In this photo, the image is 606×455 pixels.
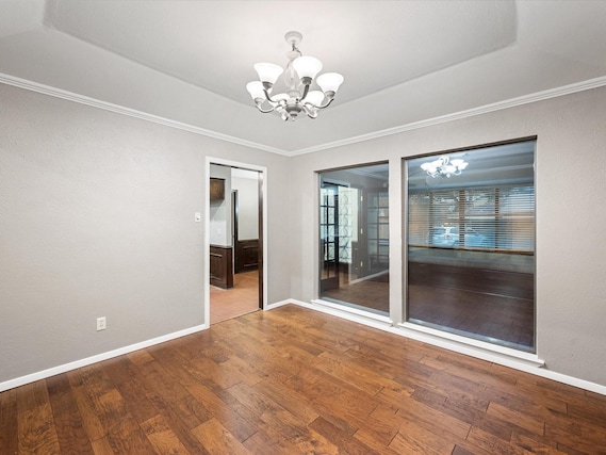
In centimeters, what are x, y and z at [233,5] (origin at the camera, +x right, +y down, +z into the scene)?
(-42, -134, 169)

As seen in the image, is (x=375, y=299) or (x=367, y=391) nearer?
(x=367, y=391)

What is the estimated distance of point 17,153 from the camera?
2272 mm

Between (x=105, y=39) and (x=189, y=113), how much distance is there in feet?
3.62

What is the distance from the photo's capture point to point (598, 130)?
229 centimetres

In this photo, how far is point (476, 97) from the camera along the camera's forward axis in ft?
8.69

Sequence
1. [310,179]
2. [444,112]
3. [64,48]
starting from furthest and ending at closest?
1. [310,179]
2. [444,112]
3. [64,48]

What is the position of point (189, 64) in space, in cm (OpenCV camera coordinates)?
(-95, -136, 234)

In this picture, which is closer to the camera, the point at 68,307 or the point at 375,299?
the point at 68,307

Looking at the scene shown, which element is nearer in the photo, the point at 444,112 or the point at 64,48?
the point at 64,48

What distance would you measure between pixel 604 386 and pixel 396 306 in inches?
68.8

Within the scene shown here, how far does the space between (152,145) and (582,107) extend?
158 inches

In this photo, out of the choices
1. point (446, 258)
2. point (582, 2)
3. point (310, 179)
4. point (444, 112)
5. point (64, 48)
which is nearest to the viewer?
point (582, 2)

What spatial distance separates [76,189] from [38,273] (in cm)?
79

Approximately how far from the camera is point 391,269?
3.49m

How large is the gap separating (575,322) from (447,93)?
7.47 ft

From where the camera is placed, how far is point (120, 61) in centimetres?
225

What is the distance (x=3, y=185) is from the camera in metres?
2.22

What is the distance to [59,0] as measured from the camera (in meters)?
1.62

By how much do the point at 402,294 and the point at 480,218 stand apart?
1204 millimetres

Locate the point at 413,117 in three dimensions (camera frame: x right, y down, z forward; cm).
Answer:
(122, -121, 311)

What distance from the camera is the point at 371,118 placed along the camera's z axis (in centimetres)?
328

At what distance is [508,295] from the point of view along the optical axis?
142 inches
